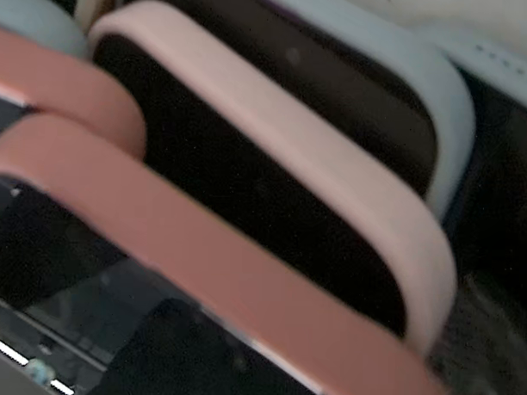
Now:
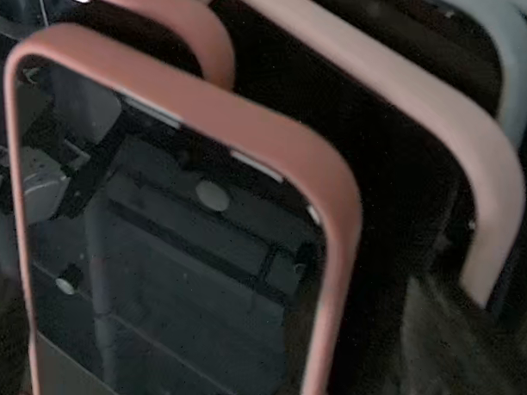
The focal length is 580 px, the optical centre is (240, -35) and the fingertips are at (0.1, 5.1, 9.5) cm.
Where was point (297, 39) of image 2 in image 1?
[209, 106]
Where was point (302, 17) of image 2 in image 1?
[214, 76]
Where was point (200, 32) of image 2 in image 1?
[103, 112]
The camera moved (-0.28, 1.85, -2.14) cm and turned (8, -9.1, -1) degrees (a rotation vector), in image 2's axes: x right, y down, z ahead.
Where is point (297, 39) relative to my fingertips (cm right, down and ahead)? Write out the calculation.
Match in image 1: (209, 106)
Lens distortion: small
Without the rotation = (209, 106) rotated by (-8, 9.1, 1) degrees = (299, 197)
Parallax in y = 197 - 39 = 158 px
Pixels from centre = 197 - (-35) = 232 px
Depth = (focal length * move down - pixels from centre * move ahead) / parallax = (580 * 1.85 - 232 * (-2.14)) / 158 = (1073 - (-496.48)) / 158 = 1569.48 / 158 = 9.9 cm
Right of the camera = (x - centre x) * depth / focal length = (297 - 240) * 9.9 / 580 = 1.0 cm
Down from the camera = (y - centre y) * depth / focal length = (39 - (-35)) * 9.9 / 580 = 1.3 cm
Offset = (right, down, depth) - fingertips = (1.0, 1.3, 9.9) - (0.1, 5.1, 9.5) = (0.9, -3.8, 0.4) cm
Between the fingers? no
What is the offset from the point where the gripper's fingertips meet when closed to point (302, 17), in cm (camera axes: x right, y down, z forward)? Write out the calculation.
Match in image 1: (214, 76)
Lens distortion: small
Without the rotation = (214, 76) rotated by (-8, 9.1, 1) degrees = (305, 164)
Parallax in y = 164 - 17 = 147 px
Pixels from centre = 164 - (-35) = 199 px
Depth = (focal length * move down - pixels from centre * move ahead) / parallax = (580 * 1.85 - 199 * (-2.14)) / 147 = (1073 - (-425.86)) / 147 = 1498.86 / 147 = 10.2 cm
Right of the camera = (x - centre x) * depth / focal length = (302 - 240) * 10.2 / 580 = 1.1 cm
Down from the camera = (y - centre y) * depth / focal length = (17 - (-35)) * 10.2 / 580 = 0.9 cm
Offset = (right, down, depth) - fingertips = (1.1, 0.9, 10.2) - (0.1, 5.1, 9.5) = (1.0, -4.2, 0.7) cm
Between the fingers? no
